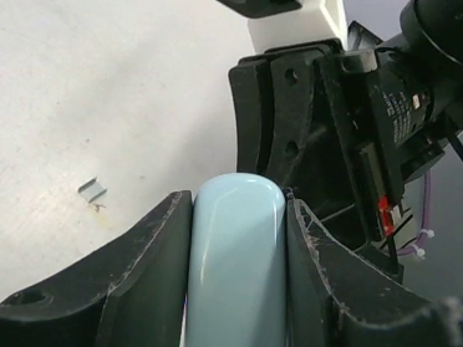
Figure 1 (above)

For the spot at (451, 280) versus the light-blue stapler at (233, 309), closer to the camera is the light-blue stapler at (233, 309).
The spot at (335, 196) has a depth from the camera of 0.234 m.
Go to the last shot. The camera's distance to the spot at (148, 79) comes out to 0.466 m.
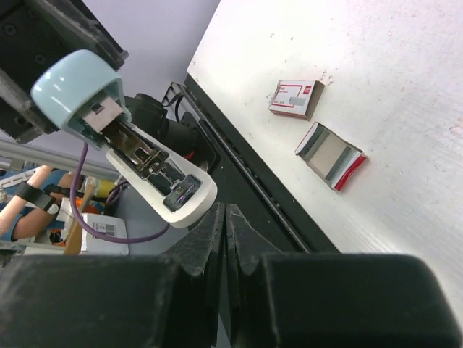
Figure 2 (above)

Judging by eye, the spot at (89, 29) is 0.106 m from the camera.
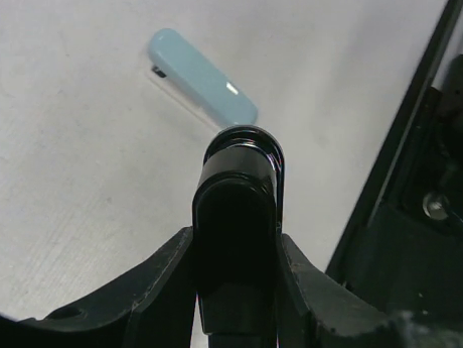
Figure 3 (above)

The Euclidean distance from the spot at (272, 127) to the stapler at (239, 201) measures 0.257 m.
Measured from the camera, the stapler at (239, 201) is 0.123 m away.
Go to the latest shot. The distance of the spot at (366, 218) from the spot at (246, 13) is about 0.231 m.
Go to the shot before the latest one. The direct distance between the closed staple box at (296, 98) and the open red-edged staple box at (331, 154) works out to 0.082 m.
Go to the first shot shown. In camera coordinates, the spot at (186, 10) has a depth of 0.550 m.
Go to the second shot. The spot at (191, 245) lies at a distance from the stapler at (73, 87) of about 0.064 m.
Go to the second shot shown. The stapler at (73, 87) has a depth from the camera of 0.093 m.
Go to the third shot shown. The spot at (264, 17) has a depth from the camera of 0.397 m.
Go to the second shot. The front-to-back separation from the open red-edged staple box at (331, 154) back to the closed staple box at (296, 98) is 0.045 m.
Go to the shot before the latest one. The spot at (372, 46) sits 0.265 m from the camera.
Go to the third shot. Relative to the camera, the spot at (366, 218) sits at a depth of 0.376 m.
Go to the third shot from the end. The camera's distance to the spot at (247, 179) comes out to 0.145 m.
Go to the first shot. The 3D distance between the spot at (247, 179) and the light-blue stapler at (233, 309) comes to 0.038 m.
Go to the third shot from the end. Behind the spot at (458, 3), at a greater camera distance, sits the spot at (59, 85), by 0.188 m.
